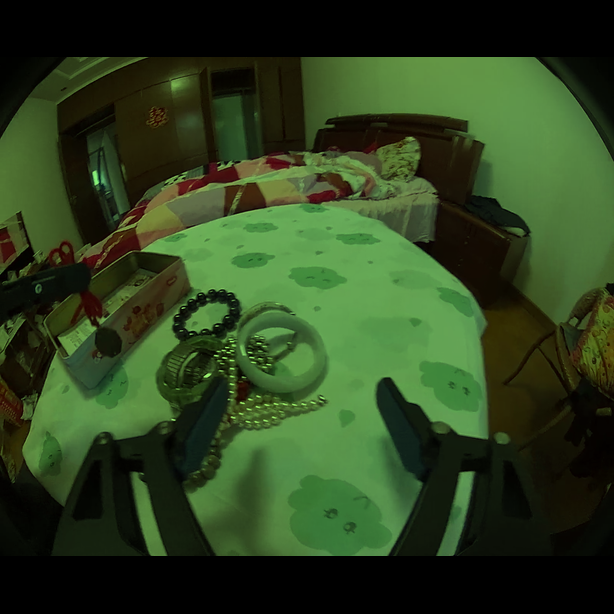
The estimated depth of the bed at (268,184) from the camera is 94.6 centimeters.
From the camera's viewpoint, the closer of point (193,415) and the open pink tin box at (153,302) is point (193,415).
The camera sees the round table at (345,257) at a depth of 31.2 centimeters.
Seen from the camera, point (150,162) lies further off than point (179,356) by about 192.7 centimeters.
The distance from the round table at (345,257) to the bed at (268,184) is 85.4 centimeters.
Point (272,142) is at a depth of 258.1 centimeters.
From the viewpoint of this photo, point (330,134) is 197.9 centimeters away.
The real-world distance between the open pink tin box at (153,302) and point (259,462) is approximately 21.0 centimeters.
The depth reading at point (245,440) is 14.3 centimeters.
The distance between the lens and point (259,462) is 12.8 centimeters.
